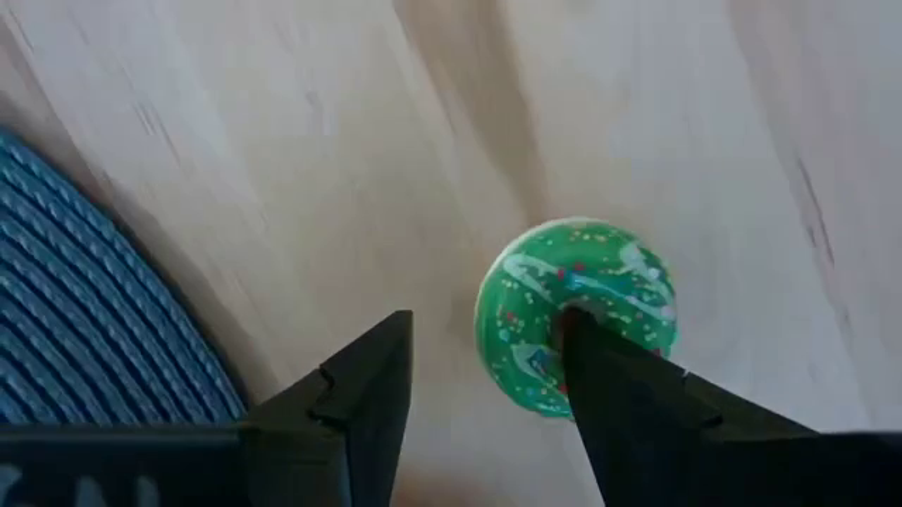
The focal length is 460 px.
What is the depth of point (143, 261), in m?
0.11
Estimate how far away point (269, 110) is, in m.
0.12
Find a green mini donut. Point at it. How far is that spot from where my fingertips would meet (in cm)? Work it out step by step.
Where the fingertips would meet: pixel (496, 337), depth ~ 11.0 cm
Green mini donut: pixel (578, 262), depth ~ 10.7 cm
Forward = object depth - fingertip depth = 10.7 - 11.0 = -0.3 cm
Right of the fingertips ~ 1.9 cm
Down from the fingertips ~ -1.8 cm
Total distance = sqrt(forward**2 + right**2 + down**2) = sqrt((-0.3)**2 + 1.9**2 + (-1.8)**2) = 2.6 cm
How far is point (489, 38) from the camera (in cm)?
12.0
